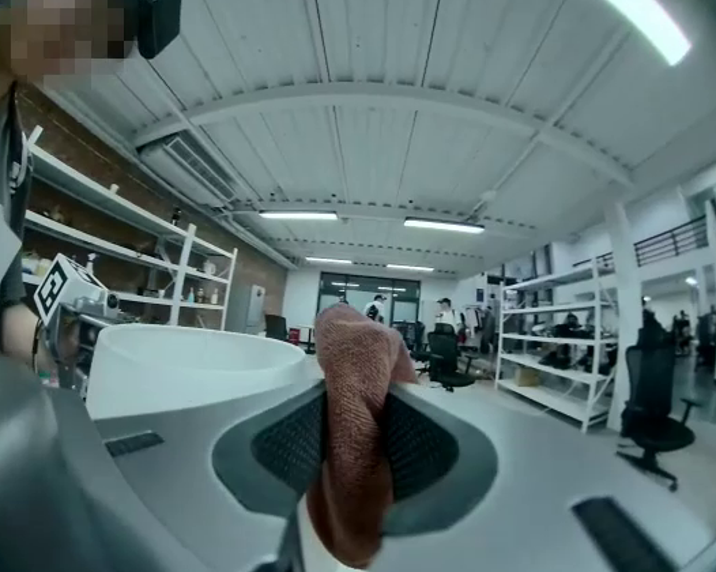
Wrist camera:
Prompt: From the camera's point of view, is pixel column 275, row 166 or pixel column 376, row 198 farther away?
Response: Pixel column 376, row 198, by depth.

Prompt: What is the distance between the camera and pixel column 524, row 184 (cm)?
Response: Close to 196 cm.

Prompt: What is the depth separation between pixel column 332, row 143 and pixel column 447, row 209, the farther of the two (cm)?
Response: by 98 cm

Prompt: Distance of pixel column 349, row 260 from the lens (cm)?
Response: It's roughly 510 cm from the lens.

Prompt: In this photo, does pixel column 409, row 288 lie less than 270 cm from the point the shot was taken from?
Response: No

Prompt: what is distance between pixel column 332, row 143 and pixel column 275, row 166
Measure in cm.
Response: Around 91 cm.

